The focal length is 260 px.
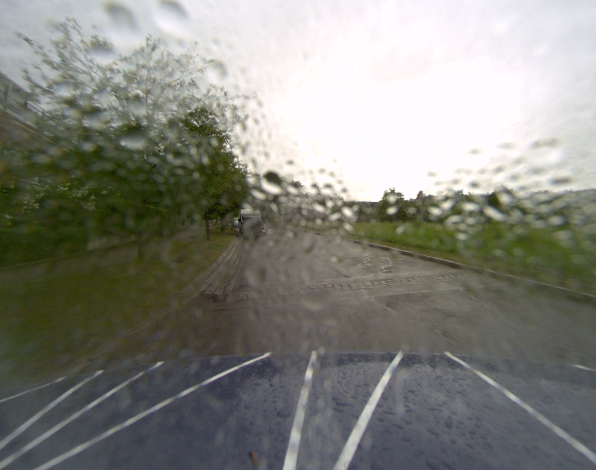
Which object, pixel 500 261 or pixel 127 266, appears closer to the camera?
pixel 500 261

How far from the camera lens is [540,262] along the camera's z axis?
594 cm

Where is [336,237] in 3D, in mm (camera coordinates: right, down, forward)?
(2774, 171, 17601)

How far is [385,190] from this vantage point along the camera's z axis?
47.3 m

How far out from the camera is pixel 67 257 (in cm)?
1044

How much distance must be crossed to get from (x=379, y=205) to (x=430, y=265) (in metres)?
42.3

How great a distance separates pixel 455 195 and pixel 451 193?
873 millimetres

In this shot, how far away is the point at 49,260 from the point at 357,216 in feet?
133

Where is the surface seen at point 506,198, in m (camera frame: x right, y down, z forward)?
(37.97, -6.58, 43.72)

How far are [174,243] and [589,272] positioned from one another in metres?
18.0

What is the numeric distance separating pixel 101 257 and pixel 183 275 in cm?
595

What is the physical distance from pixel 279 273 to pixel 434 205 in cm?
4411

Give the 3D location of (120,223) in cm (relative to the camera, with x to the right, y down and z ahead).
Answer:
(-859, -58, 1326)

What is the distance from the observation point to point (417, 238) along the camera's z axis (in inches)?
506

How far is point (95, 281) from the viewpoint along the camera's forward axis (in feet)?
20.3

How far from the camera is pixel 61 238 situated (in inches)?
382

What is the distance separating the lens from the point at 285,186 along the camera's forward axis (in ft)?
135

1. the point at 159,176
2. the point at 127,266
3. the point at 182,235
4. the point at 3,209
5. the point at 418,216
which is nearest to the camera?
the point at 159,176

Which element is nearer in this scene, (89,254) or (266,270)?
(266,270)

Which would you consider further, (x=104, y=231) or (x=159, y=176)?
(x=104, y=231)

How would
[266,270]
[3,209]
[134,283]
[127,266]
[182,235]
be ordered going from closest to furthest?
[134,283] < [266,270] < [127,266] < [3,209] < [182,235]

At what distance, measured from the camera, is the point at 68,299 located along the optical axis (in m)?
4.95

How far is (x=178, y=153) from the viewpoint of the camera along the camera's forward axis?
6.14 metres
